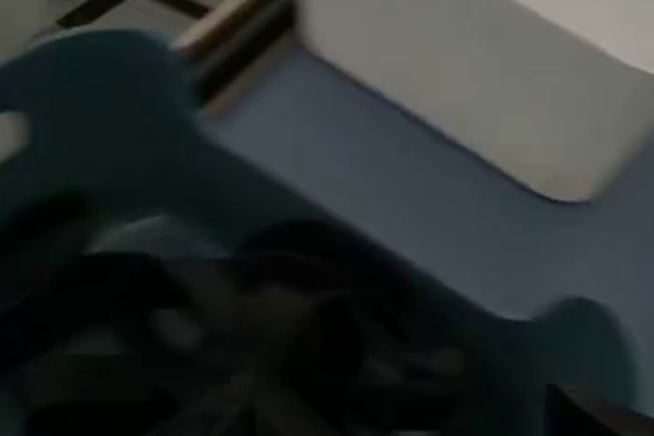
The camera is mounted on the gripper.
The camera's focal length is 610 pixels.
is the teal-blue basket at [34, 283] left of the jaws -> yes
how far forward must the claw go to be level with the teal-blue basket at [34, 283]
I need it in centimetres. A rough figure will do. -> Looks like 10 cm.
